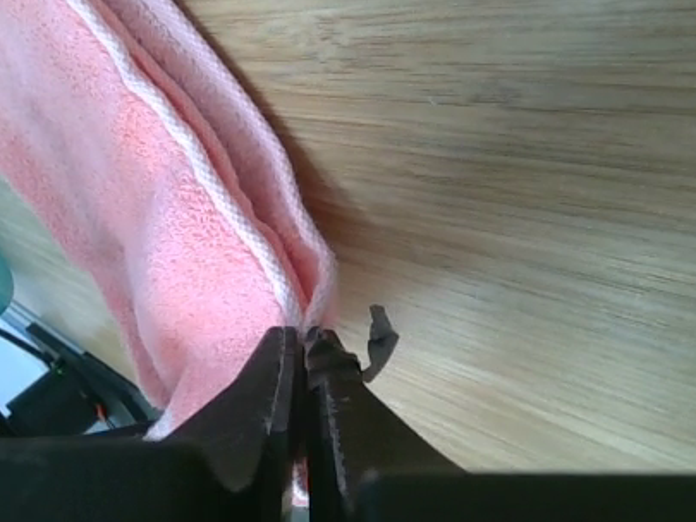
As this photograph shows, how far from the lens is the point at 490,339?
150 millimetres

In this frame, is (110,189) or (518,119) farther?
(110,189)

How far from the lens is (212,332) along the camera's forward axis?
0.17 metres

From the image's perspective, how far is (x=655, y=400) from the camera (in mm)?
127

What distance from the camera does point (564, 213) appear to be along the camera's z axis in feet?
0.37

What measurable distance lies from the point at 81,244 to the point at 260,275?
0.11 meters

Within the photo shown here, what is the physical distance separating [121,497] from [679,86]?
0.271 ft

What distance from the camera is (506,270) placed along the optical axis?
13.2cm

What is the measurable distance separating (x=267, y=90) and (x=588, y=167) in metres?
0.07

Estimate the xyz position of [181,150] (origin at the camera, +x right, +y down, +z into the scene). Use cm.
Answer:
(-3.8, -2.5, 15.1)

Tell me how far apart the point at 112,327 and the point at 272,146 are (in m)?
0.29

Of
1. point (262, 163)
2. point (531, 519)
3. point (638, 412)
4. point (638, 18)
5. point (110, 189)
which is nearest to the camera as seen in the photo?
point (531, 519)

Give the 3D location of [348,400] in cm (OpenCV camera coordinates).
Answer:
(0.0, 2.0, 9.8)

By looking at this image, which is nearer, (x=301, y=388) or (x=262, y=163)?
(x=301, y=388)

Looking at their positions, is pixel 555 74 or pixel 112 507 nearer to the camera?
pixel 112 507

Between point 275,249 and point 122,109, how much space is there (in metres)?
0.05

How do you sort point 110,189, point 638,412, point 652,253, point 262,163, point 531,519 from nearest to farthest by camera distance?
point 531,519 < point 652,253 < point 638,412 < point 262,163 < point 110,189

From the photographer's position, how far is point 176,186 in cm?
15.7

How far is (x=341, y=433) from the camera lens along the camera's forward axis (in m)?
0.09

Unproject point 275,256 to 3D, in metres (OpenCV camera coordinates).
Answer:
(-0.016, -0.001, 0.151)

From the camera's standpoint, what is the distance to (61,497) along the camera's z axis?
3.2cm

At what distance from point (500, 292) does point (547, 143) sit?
4.0cm

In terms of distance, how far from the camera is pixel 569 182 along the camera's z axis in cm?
10.9
